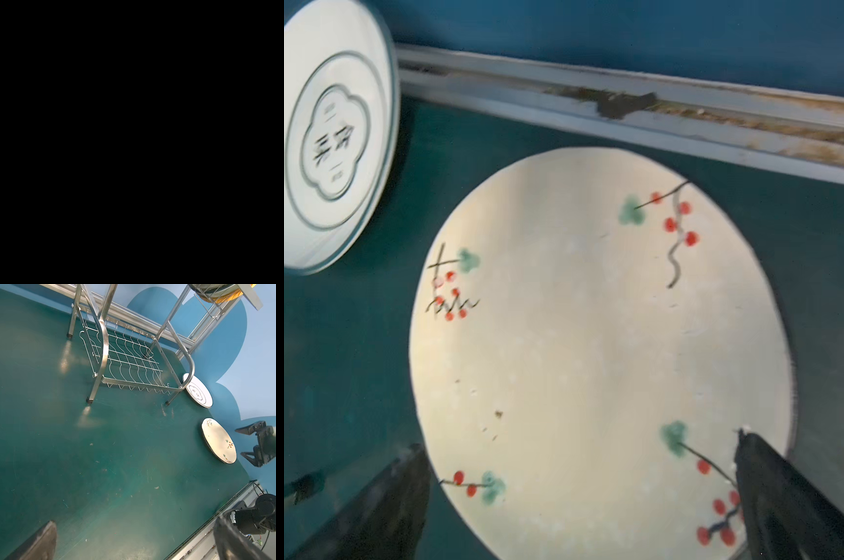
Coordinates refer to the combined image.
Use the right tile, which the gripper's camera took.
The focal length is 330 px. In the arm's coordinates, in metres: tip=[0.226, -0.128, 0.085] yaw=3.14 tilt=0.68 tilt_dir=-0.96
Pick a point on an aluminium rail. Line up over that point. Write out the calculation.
Aluminium rail: pixel (711, 127)
Spot straight below the gripper: (631, 390)
Gap right in the image ≈ 0.039 m
Gap up in the image ≈ 0.118 m
Image right, in the arm's axes = (cos(yaw), sin(yaw)) = (cos(3.14), sin(3.14)) = (-1.000, 0.002)
Image up, in the arm's axes = (-sin(yaw), cos(yaw)) = (-0.002, -1.000)
Move = gap right * image right + gap up * image up = 0.039 * (-1.000, 0.002) + 0.118 * (-0.002, -1.000) = (-0.039, -0.118) m
New position = tip + move = (0.226, -0.128) + (-0.039, -0.118) = (0.187, -0.246) m
Distance to move = sqrt((-0.039)^2 + (-0.118)^2) = 0.124 m
Lined up already (within 0.02 m)? 0.124 >= 0.02, so no
